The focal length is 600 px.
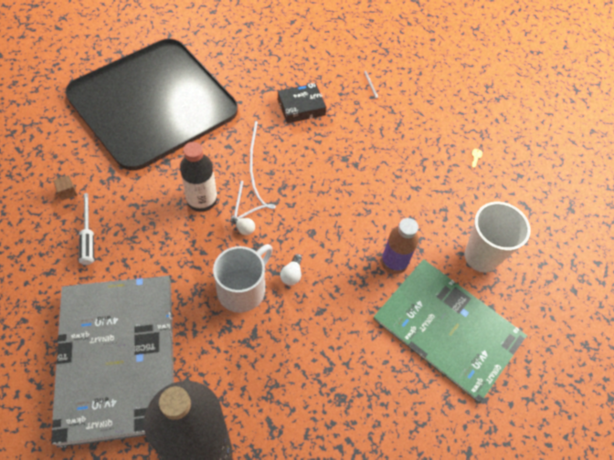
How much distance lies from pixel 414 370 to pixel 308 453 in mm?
215

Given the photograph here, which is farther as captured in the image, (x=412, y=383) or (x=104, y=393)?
(x=412, y=383)

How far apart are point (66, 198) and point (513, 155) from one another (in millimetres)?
868

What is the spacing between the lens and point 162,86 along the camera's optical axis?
1238 millimetres

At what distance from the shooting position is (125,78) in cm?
124.4

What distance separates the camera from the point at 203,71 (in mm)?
1265

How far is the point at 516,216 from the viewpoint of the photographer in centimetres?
100.9

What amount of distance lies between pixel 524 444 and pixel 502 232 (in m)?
0.357

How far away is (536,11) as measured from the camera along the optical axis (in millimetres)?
1434

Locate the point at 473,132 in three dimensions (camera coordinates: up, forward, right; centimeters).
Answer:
(20.2, 122.8, 34.6)

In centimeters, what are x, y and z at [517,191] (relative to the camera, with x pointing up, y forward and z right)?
(7.6, 116.0, 41.3)

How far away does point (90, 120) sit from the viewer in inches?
46.59

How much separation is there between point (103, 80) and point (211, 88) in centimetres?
22.0

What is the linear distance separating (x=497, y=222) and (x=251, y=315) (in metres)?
0.458

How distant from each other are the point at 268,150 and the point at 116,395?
533mm

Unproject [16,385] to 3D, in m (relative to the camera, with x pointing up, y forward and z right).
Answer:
(-0.237, 0.922, -0.441)

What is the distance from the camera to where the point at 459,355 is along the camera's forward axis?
97.3cm

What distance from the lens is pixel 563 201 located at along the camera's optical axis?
1154mm

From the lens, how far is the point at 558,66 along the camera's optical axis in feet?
4.406
